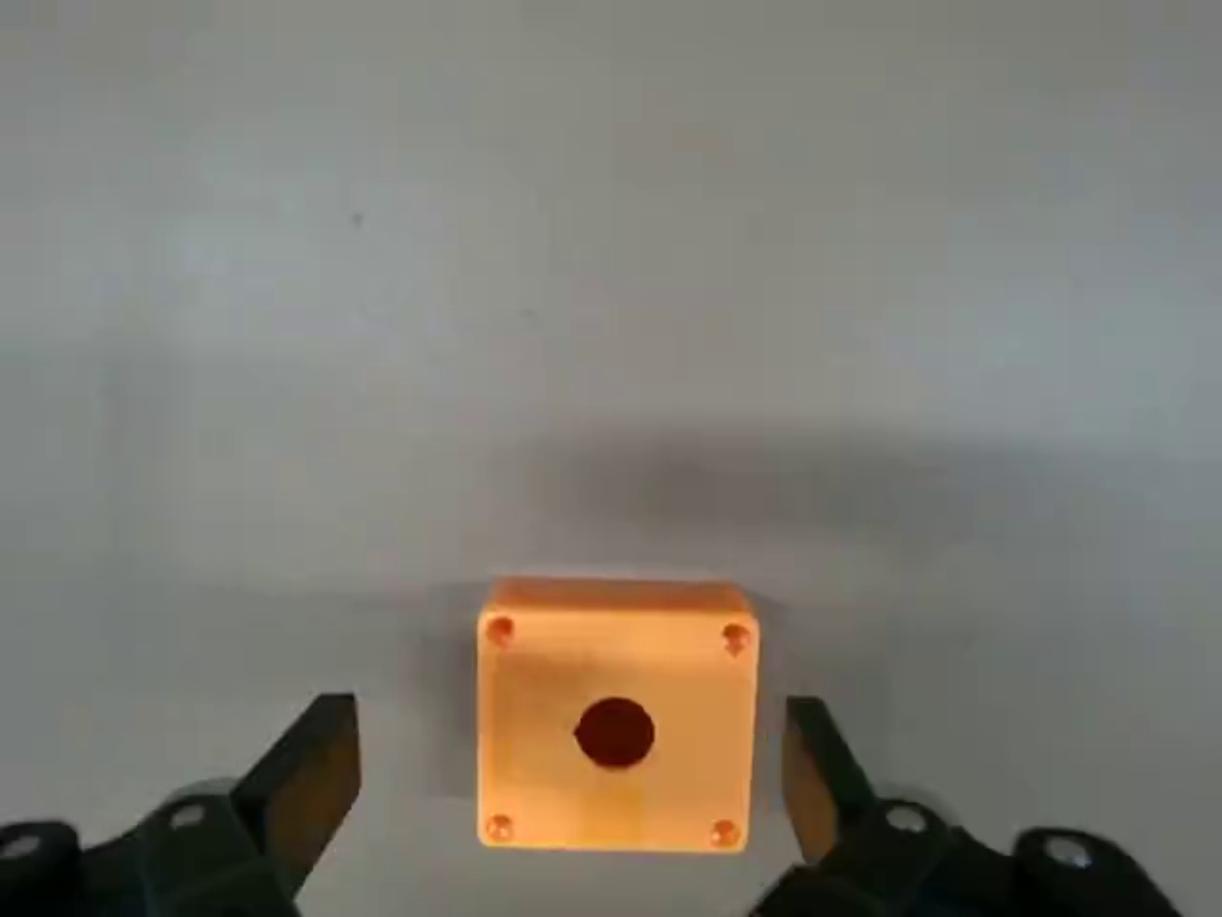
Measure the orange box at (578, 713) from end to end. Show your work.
Real span ≈ 7.6 cm
Edges: (477, 711), (752, 719)
Span in the image = √((752 - 477)² + (719 - 711)²) = 275 px
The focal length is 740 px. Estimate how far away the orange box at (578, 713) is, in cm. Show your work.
Depth = focal length × real span / span in the image = 740 × 7.6 / 275 = 20.5 cm
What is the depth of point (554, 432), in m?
0.228
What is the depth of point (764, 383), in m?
0.228
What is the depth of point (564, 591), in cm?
22.0
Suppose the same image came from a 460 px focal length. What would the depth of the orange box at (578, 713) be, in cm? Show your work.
Depth = focal length × real span / span in the image = 460 × 7.6 / 275 = 12.7 cm
